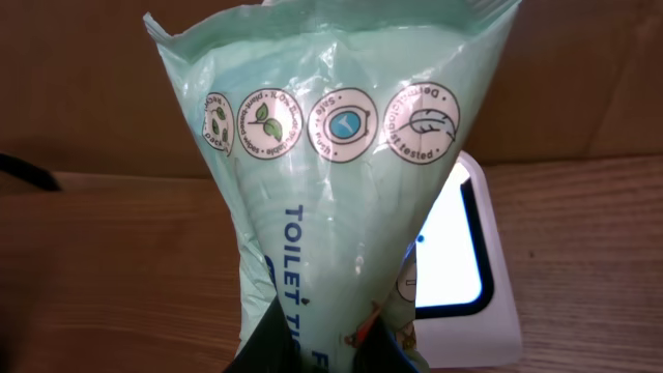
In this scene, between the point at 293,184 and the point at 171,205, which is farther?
the point at 171,205

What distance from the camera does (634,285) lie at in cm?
20.3

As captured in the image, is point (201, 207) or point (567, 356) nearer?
point (567, 356)

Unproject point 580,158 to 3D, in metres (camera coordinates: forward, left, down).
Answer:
(0.244, -0.185, -0.020)

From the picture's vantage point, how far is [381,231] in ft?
0.24

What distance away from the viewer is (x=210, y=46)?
94 millimetres

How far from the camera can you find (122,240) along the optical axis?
394 mm

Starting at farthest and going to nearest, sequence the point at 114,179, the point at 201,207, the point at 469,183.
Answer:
the point at 114,179
the point at 201,207
the point at 469,183

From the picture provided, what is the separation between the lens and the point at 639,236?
0.697 feet

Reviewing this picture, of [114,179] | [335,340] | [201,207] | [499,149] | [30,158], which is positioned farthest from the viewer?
[30,158]

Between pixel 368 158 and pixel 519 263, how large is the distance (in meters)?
0.21

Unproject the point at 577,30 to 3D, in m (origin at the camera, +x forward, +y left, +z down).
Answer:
(0.160, -0.120, -0.074)

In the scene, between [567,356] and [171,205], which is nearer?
[567,356]

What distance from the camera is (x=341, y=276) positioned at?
71mm

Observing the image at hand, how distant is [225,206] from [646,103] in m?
0.34

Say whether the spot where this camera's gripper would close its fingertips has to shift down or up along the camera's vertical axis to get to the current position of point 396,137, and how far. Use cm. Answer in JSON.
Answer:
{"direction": "up", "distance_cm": 4.5}

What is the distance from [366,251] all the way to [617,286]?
0.22 m

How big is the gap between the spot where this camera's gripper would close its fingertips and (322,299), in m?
0.03

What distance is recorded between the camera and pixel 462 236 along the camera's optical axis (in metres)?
0.19

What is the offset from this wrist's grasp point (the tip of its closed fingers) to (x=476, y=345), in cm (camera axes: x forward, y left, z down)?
(8.0, -7.7, 4.9)

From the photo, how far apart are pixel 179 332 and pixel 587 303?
32.0cm

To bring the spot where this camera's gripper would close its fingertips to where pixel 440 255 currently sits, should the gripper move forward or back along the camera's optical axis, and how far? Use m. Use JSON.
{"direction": "forward", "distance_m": 0.091}

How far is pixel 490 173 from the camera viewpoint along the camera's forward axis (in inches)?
10.55

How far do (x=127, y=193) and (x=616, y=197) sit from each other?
502 millimetres

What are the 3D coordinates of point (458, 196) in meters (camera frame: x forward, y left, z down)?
(0.195, -0.075, 0.007)

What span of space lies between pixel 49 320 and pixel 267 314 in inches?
17.57

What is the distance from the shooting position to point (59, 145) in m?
0.43
